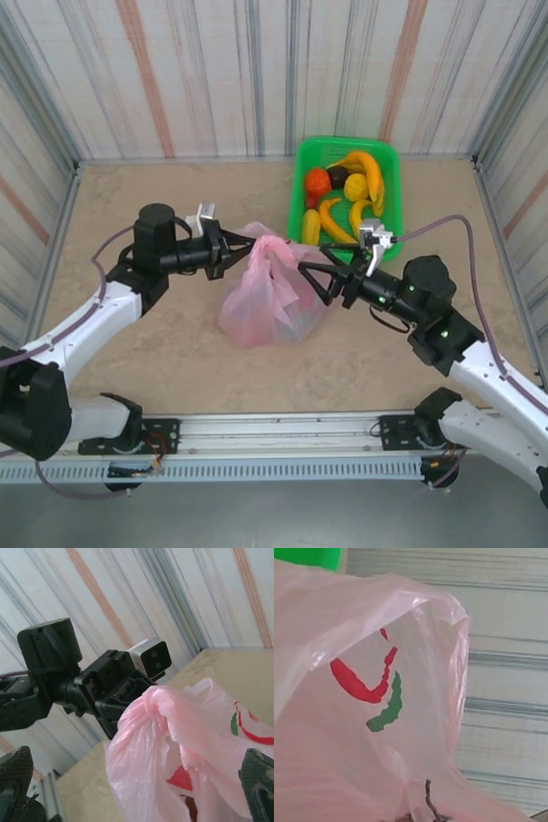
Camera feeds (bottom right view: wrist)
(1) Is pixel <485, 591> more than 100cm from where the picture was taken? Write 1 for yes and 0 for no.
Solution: 0
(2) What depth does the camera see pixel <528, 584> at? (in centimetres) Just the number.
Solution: 71.4
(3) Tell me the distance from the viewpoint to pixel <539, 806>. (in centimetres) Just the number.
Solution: 75.0
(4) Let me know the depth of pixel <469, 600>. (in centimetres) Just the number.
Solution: 73.6
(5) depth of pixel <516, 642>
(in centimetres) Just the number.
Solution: 72.9
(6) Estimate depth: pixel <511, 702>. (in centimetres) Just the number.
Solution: 74.1
